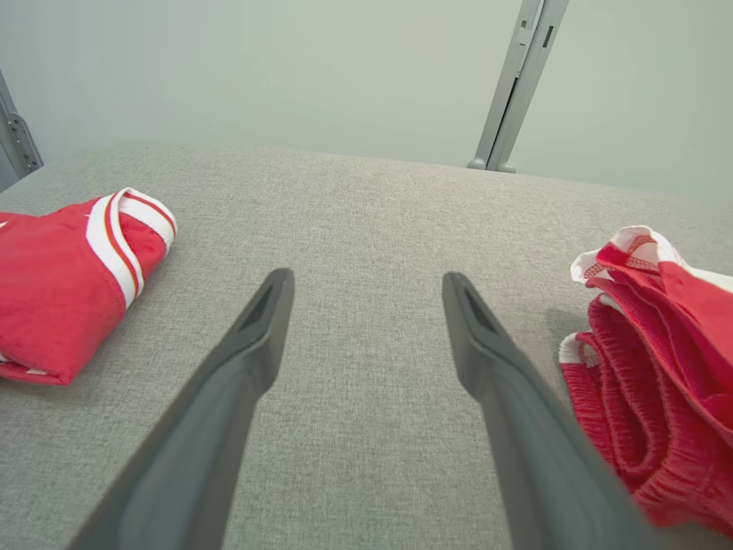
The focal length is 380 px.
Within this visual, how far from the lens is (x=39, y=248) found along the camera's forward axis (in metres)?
0.19

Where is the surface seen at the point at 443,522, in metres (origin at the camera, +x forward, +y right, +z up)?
(0.167, 0.034, -0.110)

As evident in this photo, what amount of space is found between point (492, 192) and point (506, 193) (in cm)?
1.7

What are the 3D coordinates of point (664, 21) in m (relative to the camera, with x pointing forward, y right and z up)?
(0.619, 0.520, 0.443)

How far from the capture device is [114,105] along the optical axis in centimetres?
70.2

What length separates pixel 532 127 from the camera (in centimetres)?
74.6

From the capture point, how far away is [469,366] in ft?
0.28

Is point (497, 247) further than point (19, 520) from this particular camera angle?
Yes

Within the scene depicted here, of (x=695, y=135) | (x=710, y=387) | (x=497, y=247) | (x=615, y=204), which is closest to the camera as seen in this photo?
(x=710, y=387)

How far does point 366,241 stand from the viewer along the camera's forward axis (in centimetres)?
29.6

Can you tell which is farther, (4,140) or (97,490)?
(4,140)

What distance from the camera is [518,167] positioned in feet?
2.63

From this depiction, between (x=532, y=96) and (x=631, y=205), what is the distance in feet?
1.28

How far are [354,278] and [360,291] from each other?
0.042 ft

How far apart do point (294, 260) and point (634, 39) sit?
2.511 ft

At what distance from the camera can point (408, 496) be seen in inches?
6.76

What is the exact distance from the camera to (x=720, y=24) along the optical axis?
2.026 feet

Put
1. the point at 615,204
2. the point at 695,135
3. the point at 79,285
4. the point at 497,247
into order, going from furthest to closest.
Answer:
the point at 695,135
the point at 615,204
the point at 497,247
the point at 79,285

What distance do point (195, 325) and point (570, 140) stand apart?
815 mm

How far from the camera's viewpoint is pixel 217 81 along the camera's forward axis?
0.68 metres

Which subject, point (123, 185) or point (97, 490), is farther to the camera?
point (123, 185)

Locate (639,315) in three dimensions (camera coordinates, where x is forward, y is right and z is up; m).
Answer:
(0.169, 0.123, -0.018)

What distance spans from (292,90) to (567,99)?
0.53 meters
